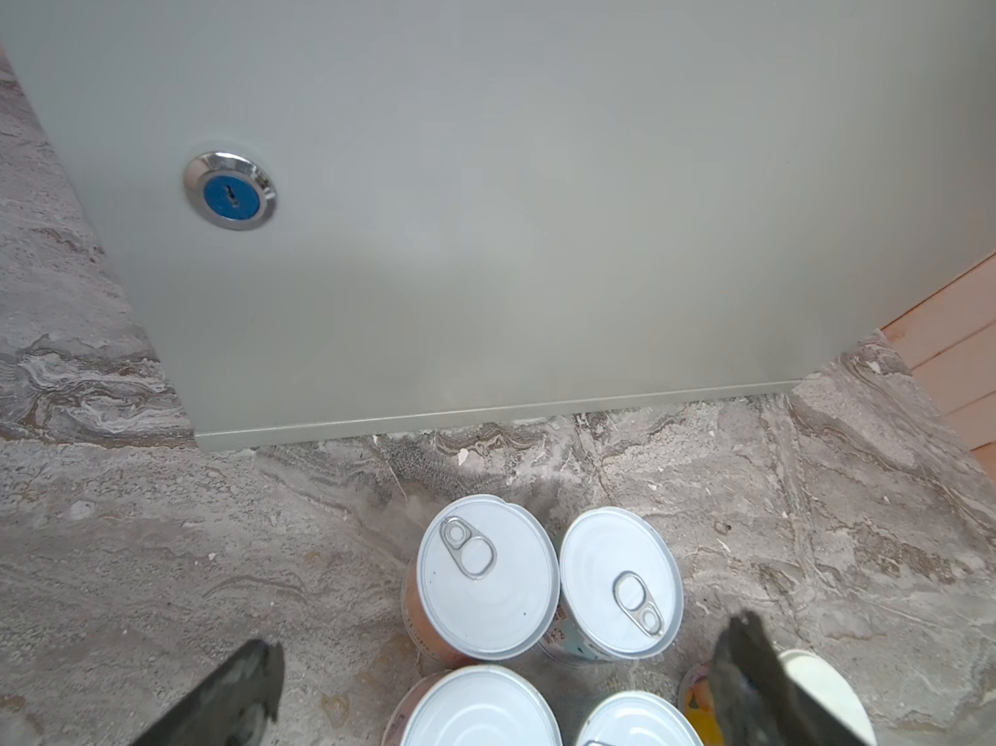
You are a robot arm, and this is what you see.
Please estimate the fingertips' distance from the white-lidded can at (618, 613).
6.5 in.

